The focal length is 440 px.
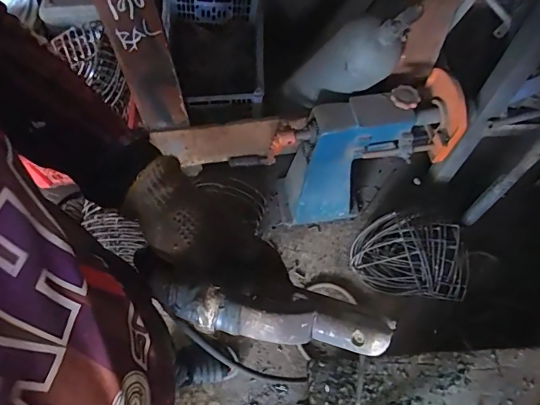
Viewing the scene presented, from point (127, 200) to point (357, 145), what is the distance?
0.822m

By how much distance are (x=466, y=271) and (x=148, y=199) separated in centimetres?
110.9

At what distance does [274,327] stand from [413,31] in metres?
0.956

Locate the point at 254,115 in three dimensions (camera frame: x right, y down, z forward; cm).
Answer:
(-4.4, -24.2, 122.7)

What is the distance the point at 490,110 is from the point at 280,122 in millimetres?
521

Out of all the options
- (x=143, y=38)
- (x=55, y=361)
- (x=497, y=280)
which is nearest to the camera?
(x=55, y=361)

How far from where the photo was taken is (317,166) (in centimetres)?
118.0

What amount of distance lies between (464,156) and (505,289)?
0.397 m

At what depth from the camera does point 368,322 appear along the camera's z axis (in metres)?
0.292

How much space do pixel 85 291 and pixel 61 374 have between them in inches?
1.79

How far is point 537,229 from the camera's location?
1.388 m

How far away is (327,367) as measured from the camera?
35.6 cm

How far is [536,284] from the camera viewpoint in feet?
4.005

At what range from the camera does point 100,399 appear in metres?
0.253

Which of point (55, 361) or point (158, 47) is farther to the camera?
point (158, 47)

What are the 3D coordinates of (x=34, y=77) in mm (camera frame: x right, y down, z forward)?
(-182, -96, 340)

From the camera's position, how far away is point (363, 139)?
107.4cm

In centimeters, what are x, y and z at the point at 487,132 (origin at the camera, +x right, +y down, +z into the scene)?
(55.8, -18.1, 114.5)

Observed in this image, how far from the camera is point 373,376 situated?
356mm

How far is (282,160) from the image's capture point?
139.7 centimetres

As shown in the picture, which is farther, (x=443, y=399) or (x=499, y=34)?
(x=499, y=34)

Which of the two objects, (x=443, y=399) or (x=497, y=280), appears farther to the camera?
(x=497, y=280)

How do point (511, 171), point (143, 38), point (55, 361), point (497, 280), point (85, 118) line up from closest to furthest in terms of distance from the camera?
point (55, 361), point (85, 118), point (143, 38), point (511, 171), point (497, 280)
